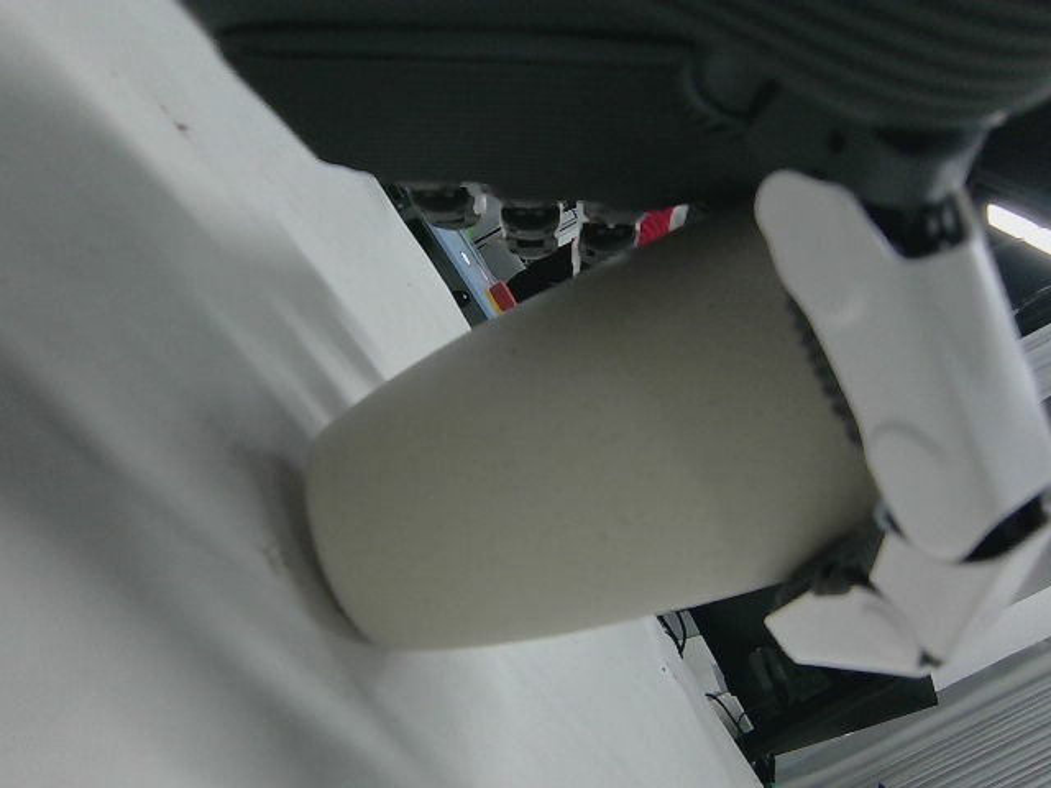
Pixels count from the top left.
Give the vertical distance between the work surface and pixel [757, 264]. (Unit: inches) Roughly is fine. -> Around 4 inches
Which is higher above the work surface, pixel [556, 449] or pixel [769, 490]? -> Pixel [769, 490]
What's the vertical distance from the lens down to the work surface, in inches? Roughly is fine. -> Around 3 inches
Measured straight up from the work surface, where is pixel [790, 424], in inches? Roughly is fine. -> Around 4 inches
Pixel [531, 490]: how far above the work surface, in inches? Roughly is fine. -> Around 2 inches
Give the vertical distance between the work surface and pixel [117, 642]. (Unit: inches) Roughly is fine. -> Around 0 inches
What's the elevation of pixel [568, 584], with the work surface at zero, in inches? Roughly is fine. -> Around 2 inches
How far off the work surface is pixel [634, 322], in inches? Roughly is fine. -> Around 3 inches
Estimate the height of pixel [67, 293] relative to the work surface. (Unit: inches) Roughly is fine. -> Around 0 inches
